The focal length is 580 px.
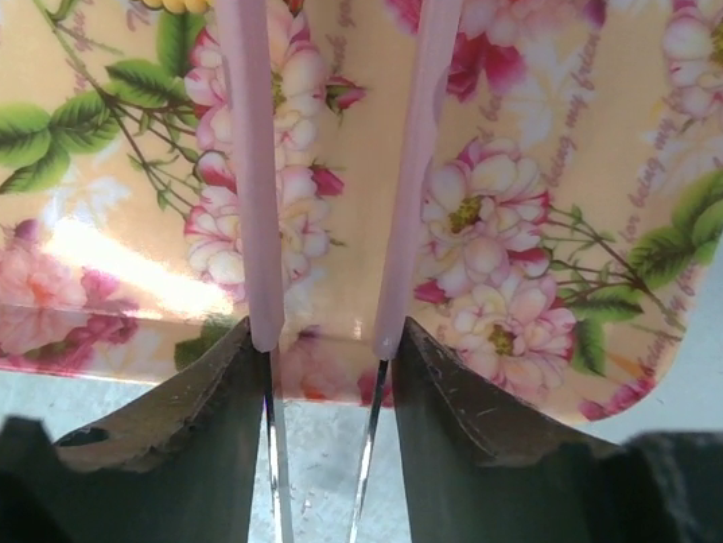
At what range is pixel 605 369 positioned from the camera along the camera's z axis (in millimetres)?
161

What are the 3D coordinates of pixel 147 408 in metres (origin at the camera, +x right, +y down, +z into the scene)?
(-0.033, 0.021, 0.087)

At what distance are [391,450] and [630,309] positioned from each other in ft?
0.262

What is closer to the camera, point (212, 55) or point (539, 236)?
point (212, 55)

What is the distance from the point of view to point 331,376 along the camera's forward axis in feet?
0.506

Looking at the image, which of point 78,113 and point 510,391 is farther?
point 510,391

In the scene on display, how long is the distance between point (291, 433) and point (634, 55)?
0.135 m

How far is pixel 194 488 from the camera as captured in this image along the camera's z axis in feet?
0.245

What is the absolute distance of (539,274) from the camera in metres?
0.154

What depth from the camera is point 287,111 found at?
0.135 m

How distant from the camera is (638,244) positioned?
0.152 m

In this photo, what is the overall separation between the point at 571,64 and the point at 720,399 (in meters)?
0.111

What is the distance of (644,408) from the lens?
6.93 inches

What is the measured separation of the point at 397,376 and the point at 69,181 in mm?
94

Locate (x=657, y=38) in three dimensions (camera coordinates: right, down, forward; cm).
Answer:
(6.7, -5.3, 13.3)

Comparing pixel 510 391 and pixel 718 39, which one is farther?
pixel 510 391

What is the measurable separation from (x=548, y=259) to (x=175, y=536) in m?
0.116

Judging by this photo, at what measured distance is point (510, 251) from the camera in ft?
0.497

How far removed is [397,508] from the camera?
0.617 ft

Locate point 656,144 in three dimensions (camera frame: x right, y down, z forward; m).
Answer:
(0.071, -0.031, 0.143)

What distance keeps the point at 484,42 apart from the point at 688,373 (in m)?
0.112
